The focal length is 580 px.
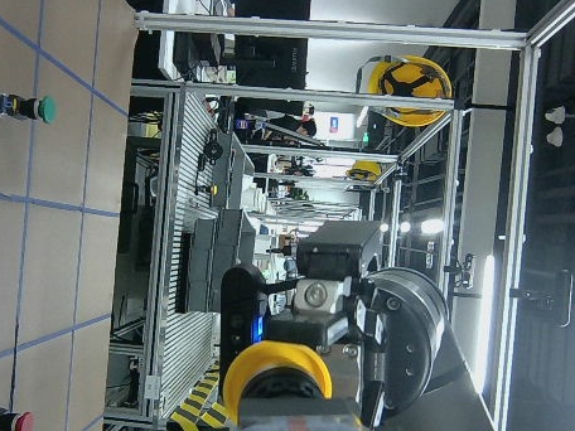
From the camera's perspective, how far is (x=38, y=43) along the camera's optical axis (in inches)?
36.12

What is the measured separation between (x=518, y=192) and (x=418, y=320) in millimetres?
1115

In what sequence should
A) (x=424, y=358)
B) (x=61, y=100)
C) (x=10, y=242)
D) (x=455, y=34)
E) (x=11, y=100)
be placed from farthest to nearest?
(x=455, y=34)
(x=61, y=100)
(x=10, y=242)
(x=11, y=100)
(x=424, y=358)

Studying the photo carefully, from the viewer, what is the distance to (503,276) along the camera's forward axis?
4.354ft

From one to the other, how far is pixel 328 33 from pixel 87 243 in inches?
27.41

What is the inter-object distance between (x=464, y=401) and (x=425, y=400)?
0.030m

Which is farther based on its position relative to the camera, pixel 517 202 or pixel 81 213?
pixel 517 202

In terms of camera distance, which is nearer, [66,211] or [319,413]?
[319,413]

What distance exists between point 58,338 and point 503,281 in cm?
95.2

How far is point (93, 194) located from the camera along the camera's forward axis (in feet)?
3.970

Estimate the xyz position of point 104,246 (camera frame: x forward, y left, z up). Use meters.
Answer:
(1.284, 0.410, -0.069)

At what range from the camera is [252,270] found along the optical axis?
1.159 feet

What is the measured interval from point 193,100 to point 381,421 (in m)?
1.572

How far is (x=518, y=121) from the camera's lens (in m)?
1.304

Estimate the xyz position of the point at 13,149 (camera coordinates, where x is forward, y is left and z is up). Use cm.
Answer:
(86.2, 41.2, 10.0)

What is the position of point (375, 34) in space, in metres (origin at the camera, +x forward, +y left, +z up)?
(1.323, -0.192, 0.398)

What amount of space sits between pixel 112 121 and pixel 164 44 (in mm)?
381

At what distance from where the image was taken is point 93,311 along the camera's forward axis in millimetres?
1252

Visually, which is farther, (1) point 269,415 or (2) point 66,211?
(2) point 66,211

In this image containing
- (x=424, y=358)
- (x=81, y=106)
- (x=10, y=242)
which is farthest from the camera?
(x=81, y=106)

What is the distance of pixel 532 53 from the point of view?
1.296m

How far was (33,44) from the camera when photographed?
0.902 meters

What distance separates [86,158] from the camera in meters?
1.150
